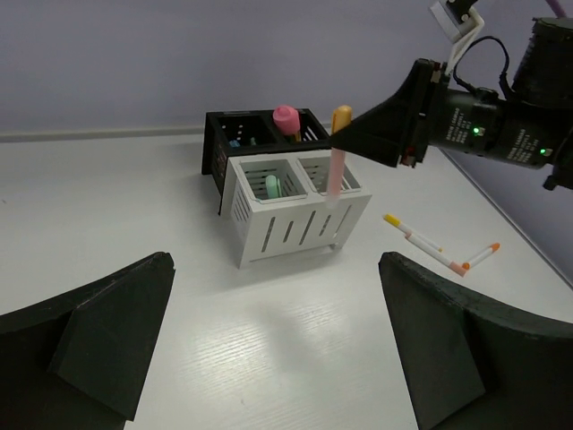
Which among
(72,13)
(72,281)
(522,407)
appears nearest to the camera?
(522,407)

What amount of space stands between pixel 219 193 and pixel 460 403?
0.567 metres

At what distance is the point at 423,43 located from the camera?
2.663ft

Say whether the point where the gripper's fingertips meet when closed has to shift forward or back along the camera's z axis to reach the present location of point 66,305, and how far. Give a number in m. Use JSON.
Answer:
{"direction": "back", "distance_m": 0.062}

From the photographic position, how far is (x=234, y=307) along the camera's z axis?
0.483 meters

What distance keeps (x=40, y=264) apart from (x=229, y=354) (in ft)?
0.906

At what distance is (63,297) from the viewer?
0.094m

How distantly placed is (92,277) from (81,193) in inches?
6.33

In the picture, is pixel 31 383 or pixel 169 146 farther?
pixel 169 146

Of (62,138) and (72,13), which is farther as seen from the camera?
(62,138)

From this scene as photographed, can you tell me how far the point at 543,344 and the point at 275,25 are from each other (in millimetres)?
713

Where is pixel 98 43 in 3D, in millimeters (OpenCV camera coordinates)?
(-311, -287, 564)

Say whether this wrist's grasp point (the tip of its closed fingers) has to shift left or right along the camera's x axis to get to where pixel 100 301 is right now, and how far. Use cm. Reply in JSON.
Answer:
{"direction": "left", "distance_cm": 4.5}

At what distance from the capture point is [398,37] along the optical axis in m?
0.774

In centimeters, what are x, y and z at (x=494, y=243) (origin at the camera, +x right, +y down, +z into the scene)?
(41.9, 4.7, 70.9)

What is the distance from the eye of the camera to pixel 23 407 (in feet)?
0.229

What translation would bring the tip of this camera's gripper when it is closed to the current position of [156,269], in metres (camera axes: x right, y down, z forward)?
(-0.045, 0.002, -0.016)

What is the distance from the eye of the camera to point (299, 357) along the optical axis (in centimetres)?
45.8

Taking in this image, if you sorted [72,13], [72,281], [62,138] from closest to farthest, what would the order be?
[72,281], [72,13], [62,138]

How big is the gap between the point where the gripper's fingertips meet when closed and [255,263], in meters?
0.396

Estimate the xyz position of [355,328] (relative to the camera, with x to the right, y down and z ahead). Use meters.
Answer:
(0.097, 0.157, 0.507)

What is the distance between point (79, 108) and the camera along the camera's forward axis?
24.83 inches

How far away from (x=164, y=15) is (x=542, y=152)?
0.575 metres

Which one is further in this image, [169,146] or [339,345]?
[169,146]

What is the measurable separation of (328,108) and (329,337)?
1.874ft

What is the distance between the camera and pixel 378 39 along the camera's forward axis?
758mm

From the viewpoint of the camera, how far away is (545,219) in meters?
0.753
